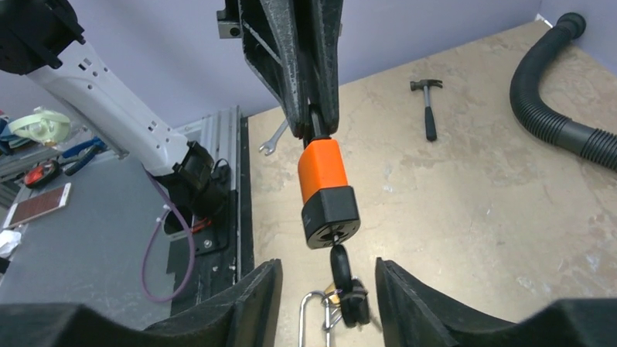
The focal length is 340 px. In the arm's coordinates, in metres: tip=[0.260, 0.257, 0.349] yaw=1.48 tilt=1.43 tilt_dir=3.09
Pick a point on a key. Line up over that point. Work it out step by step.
Key: at (339, 266)
Going straight down, the gripper lands at: (329, 273)
Offset right in the picture ~ 0.005 m
Offset up in the picture ~ 0.002 m
Picture right, in the arm's axes = (cos(yaw), sin(yaw)) = (cos(1.48), sin(1.48)) = (0.091, 0.996)
Picture up, in the arm's axes = (-sin(yaw), cos(yaw)) = (-0.996, 0.091)
Move = offset right * picture right + offset up * picture up = 0.005 * (0.091, 0.996) + 0.002 * (-0.996, 0.091) = (-0.002, 0.005) m
Goal = tip + move = (0.260, 0.257) + (-0.002, 0.005) = (0.258, 0.262) m
Distance to move = sqrt((-0.002)**2 + 0.005**2) = 0.005 m
Lined up before the move (within 0.02 m)? 0.005 < 0.02, so yes
